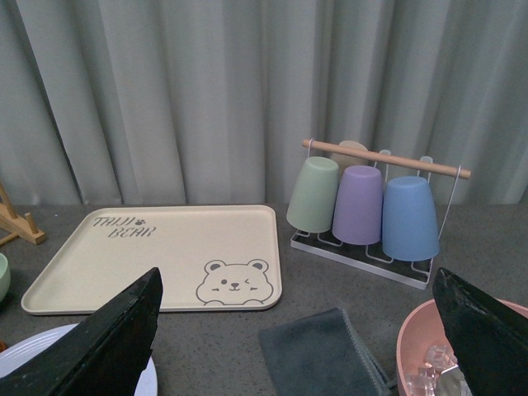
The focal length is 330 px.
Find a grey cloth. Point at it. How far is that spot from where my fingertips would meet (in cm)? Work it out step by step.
Where the fingertips would meet: pixel (290, 276), depth ≈ 10.0 cm
Grey cloth: pixel (316, 355), depth ≈ 39.4 cm
Forward = object depth - fingertip depth = 39.4 - 10.0 = 29.4 cm
Right of the fingertips ≈ 5.5 cm
Down from the fingertips ≈ 16.2 cm
Total distance = √(forward² + right² + down²) = √(29.4² + 5.5² + 16.2²) = 34.0 cm
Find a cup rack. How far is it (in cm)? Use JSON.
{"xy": [369, 259], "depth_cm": 54.3}
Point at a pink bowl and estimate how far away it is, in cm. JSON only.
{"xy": [422, 327], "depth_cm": 34.6}
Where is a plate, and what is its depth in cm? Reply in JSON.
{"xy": [28, 348], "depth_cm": 38.3}
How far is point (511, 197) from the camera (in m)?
0.715
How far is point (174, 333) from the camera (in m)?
0.432
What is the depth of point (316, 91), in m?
0.614
